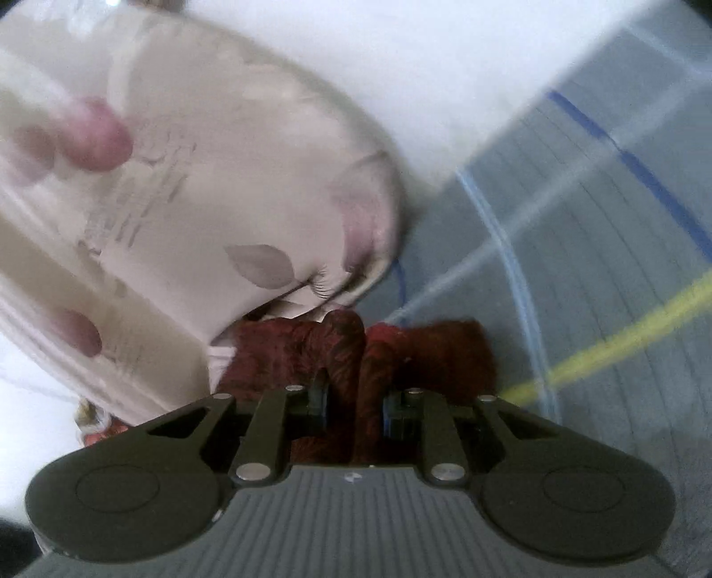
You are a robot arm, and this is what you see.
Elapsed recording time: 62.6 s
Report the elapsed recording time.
62.6 s
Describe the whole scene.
A black gripper at the bottom of the view is at a bunched, dark red piece of fabric. Behind it are a pale cloth printed with pinkish shapes and a grey cloth with blue, white and yellow stripes. A plain whitish surface fills the top of the view.
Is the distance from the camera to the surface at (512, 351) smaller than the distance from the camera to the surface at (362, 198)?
yep
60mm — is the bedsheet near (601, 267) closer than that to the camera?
nope
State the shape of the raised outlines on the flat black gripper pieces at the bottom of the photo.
oval
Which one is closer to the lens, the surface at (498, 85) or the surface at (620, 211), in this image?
the surface at (620, 211)
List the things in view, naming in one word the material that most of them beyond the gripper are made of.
fabric
